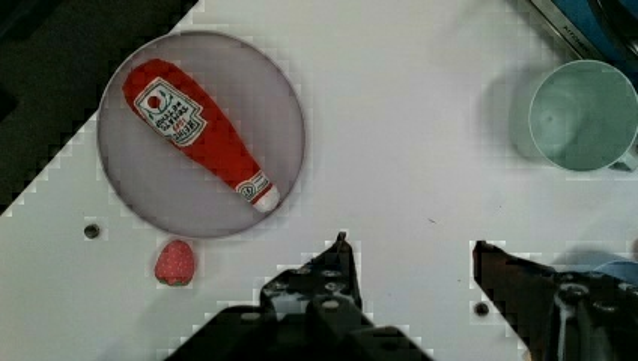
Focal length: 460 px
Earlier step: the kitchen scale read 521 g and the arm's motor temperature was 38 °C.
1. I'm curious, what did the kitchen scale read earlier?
It read 521 g.
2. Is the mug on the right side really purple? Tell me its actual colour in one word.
Green
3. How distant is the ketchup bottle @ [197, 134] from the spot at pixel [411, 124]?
24.6cm
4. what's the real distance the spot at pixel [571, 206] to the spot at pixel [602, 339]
52.7cm
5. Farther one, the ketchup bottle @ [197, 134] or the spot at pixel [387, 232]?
the spot at pixel [387, 232]
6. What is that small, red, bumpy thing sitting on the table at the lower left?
It looks like a strawberry.
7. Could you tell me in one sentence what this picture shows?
A robot gripper hovers over a white table holding a round plate with a red ketchup bottle on it, a strawberry, a pale green mug and a few other items near the edges.
